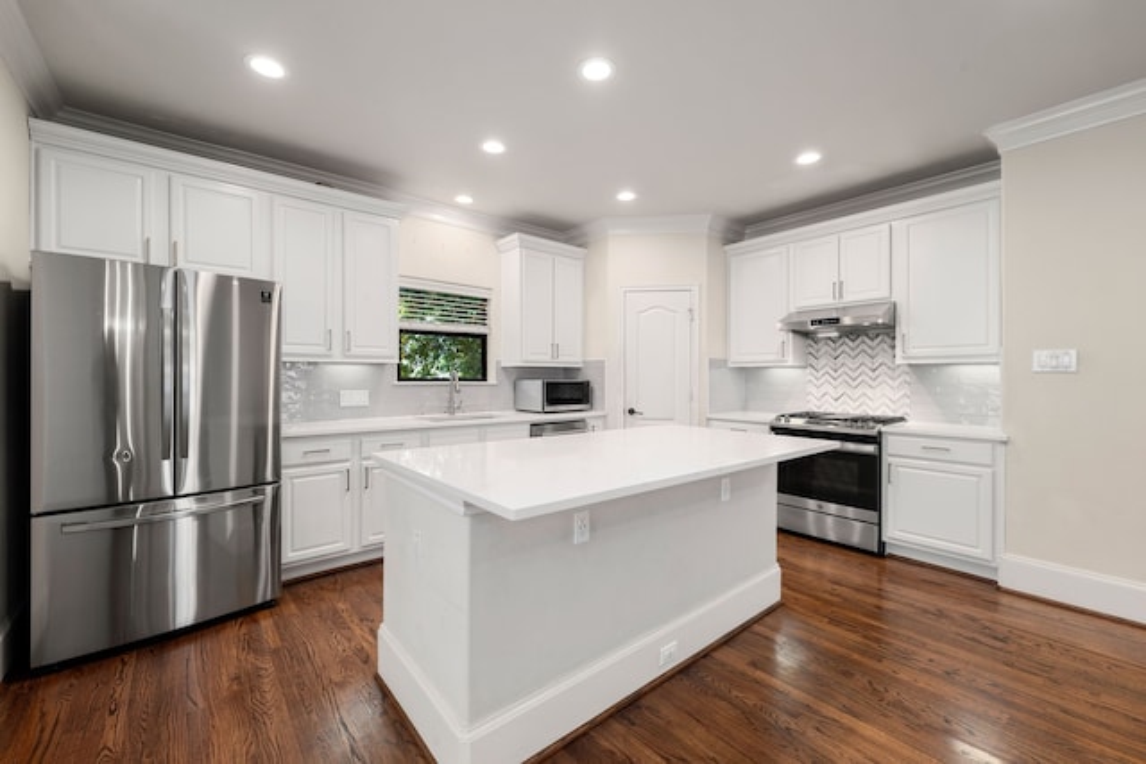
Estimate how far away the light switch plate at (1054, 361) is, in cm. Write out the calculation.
Edges: (1031, 361), (1077, 361)
True size ≈ 25.5 cm
Apparent size = 1077 − 1031 = 46 px
Focal length ≈ 510 px
Distance = focal length × true size ÷ apparent size = 510 × 25.5 ÷ 46 = 282.7 cm
